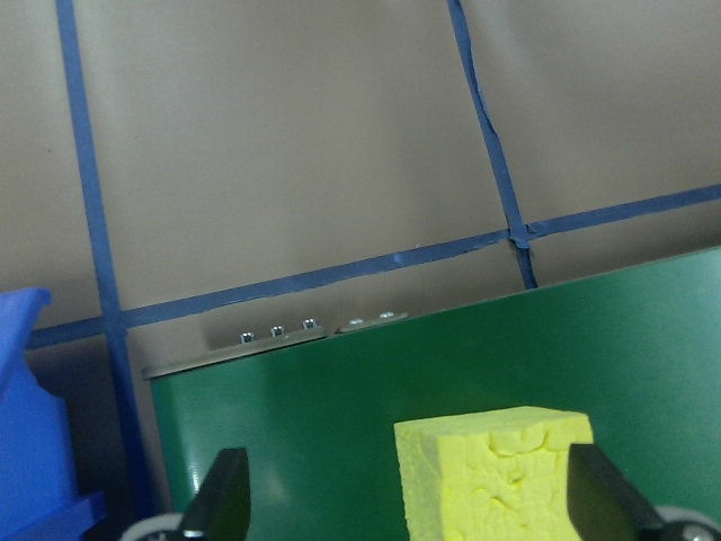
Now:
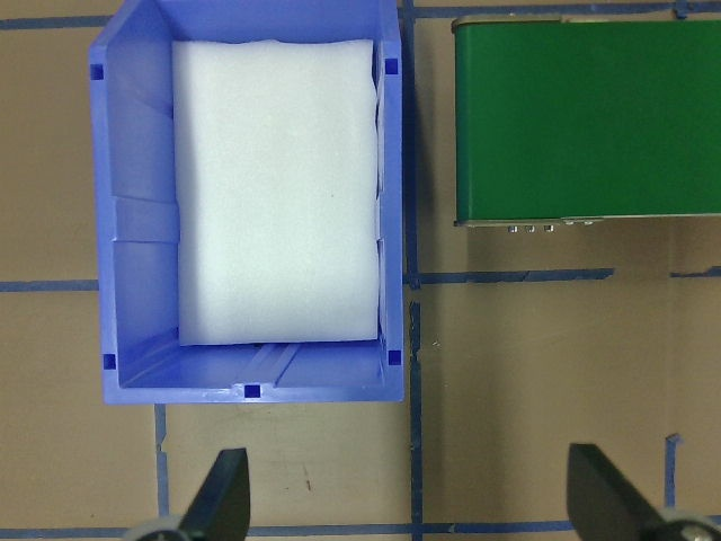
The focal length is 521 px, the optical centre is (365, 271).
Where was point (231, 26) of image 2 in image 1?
out of view
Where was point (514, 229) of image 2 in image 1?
out of view
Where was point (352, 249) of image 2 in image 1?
out of view
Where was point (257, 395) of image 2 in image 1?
out of view
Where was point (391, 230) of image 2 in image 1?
out of view
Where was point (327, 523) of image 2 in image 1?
out of view
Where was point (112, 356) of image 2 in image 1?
out of view
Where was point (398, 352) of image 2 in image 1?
out of view
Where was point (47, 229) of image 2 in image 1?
out of view
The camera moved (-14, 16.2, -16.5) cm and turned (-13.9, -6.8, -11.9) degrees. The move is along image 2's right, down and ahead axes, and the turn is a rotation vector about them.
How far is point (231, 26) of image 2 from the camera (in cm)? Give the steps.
Match in image 1: out of view, so can't triangulate
Depth ≈ 42.6 cm
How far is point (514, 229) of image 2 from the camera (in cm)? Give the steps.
Match in image 1: out of view, so can't triangulate
Depth ≈ 41.2 cm
